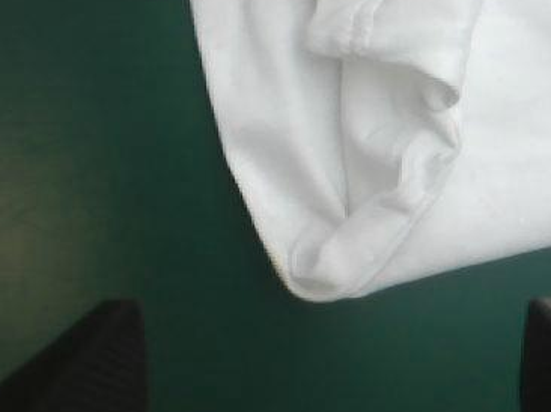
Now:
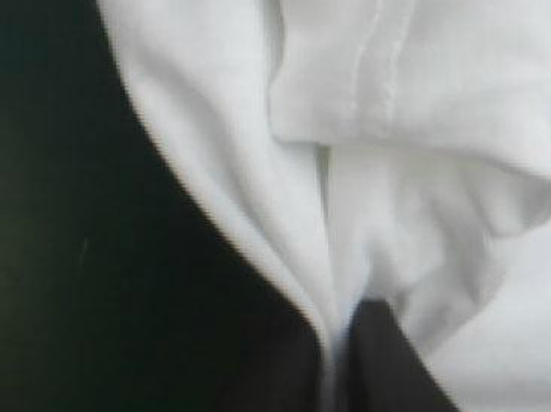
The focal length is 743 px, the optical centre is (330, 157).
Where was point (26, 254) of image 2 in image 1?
[150, 161]
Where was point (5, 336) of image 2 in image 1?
[141, 219]
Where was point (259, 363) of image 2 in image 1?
on the gripper
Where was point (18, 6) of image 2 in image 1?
out of view
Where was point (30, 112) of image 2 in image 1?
[145, 60]
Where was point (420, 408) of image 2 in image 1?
on the gripper
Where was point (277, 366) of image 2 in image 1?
on the gripper
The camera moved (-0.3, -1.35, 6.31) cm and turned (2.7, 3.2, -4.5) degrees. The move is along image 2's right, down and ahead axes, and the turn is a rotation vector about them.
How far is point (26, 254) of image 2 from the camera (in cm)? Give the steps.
In image 1: (150, 161)
Lens distortion: small
Corrected for the turn = (150, 161) rotated by (-2.7, -3.2, 4.5) degrees = (104, 180)
Disparity in x = 104 - 26 = 78 px
Pixels from centre = 104 - 330 = -226 px
Depth = (focal length * move right - pixels from centre * move ahead) / disparity = (743 * (-0.3) - (-226) * 6.31) / 78 = (-222.9 - (-1426.06)) / 78 = 1203.16 / 78 = 15.4 cm
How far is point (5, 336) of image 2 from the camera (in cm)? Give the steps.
In image 1: (141, 219)
Lens distortion: small
Corrected for the turn = (141, 219) rotated by (-2.7, -3.2, 4.5) degrees = (89, 239)
Disparity in y = 239 - 336 = -97 px
Pixels from centre = 239 - 157 = 82 px
Depth = (focal length * move down - pixels from centre * move ahead) / disparity = (743 * (-1.35) - 82 * 6.31) / (-97) = (-1003.05 - 517.42) / (-97) = -1520.47 / (-97) = 15.7 cm
